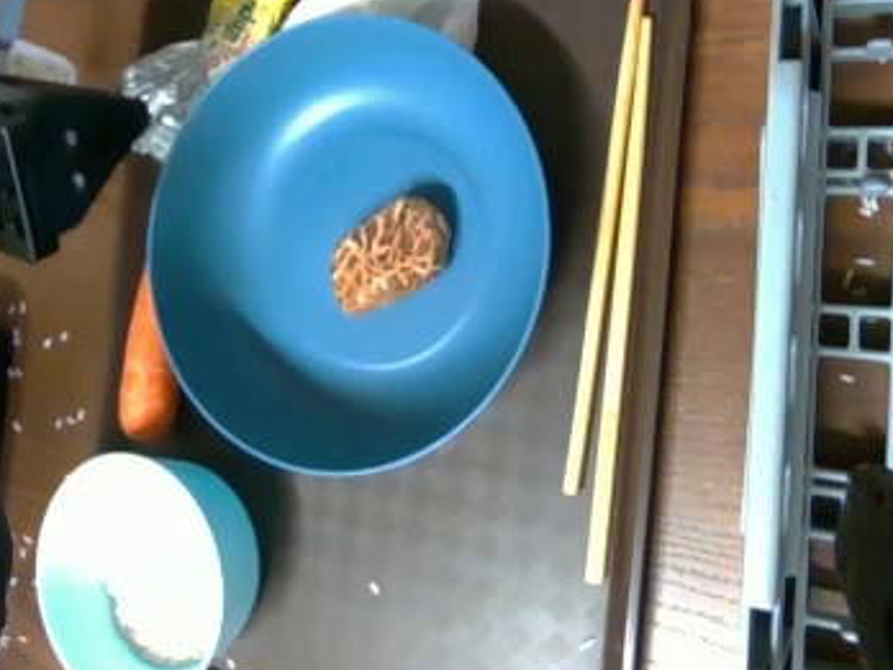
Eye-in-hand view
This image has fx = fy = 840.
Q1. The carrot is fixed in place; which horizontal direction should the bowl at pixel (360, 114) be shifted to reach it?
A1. Left.

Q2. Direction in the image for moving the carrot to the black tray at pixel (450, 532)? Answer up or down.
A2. Down.

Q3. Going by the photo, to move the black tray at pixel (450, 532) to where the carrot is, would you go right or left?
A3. Left.

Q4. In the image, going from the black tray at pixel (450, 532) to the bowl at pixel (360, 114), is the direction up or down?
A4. Up.

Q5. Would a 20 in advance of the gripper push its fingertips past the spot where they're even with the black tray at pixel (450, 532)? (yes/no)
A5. Yes.

